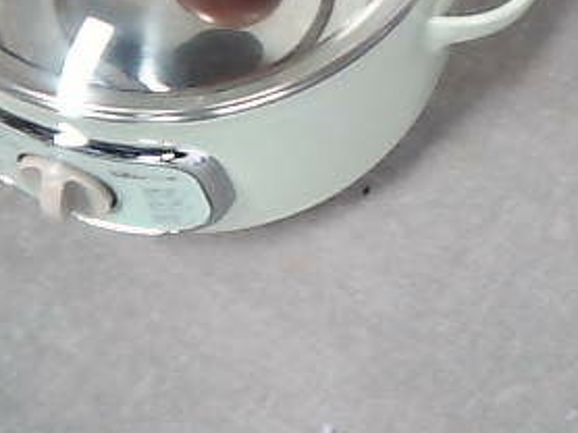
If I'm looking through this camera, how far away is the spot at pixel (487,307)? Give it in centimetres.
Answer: 44.1 cm
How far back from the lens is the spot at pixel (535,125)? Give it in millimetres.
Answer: 471 mm
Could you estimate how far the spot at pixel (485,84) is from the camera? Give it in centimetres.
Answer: 48.0 cm
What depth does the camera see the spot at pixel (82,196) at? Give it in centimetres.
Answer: 37.9 cm
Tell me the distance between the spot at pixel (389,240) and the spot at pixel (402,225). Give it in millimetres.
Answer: 10 mm
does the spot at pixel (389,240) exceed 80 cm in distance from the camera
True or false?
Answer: False
